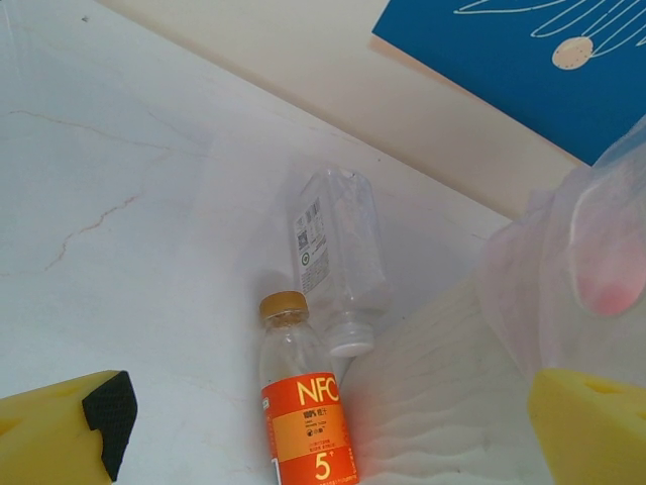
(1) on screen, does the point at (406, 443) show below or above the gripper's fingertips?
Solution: Below.
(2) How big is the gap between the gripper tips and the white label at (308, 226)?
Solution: Roughly 28.6 cm.
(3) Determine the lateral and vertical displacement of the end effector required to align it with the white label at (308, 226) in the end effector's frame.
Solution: 1.8 cm to the left / 7.8 cm down.
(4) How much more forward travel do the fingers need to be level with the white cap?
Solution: Roughly 18.8 cm.
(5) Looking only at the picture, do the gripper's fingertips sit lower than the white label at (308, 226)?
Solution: Yes.
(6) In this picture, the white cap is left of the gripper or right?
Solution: Right.
